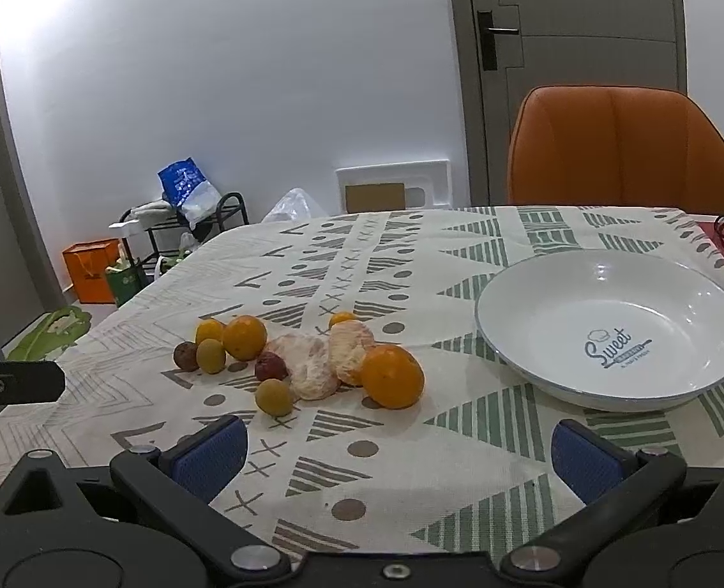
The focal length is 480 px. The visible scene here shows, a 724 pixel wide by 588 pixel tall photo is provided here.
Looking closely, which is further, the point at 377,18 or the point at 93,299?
the point at 93,299

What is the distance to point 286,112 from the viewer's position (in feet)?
6.09

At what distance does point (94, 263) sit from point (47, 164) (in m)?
0.72

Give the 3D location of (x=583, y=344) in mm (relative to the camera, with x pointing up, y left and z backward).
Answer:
(-37, -164, -326)

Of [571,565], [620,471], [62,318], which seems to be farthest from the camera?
[62,318]

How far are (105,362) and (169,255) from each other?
1822mm

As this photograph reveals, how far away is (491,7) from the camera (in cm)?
146.4

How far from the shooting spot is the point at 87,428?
328mm

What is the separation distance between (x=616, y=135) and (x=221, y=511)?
2.895 ft

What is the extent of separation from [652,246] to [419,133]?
4.701ft

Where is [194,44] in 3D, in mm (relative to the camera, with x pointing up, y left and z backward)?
(1089, 750, -1793)

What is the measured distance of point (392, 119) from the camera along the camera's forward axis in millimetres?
1766

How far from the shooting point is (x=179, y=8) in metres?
1.72

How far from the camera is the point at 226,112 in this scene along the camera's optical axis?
1.91m

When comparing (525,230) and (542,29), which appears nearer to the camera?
(525,230)

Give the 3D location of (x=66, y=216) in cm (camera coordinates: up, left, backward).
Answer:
(46.7, 176.2, -240.9)

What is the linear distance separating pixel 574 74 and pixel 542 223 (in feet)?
4.25

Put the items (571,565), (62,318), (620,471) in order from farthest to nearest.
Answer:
(62,318)
(620,471)
(571,565)

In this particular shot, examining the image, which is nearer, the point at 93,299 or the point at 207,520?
the point at 207,520

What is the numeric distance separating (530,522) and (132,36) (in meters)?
2.40

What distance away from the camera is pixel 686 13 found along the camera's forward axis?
120.9 centimetres

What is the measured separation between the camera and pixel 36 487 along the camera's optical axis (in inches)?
2.80

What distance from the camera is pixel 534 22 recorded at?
1446 mm
